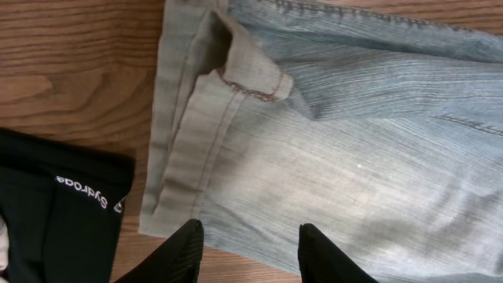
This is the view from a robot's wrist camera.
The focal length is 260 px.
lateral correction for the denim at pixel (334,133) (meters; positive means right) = 0.064
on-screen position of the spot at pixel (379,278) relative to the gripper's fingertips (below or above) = below
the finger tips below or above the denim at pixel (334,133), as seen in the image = below
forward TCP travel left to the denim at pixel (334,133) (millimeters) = 110
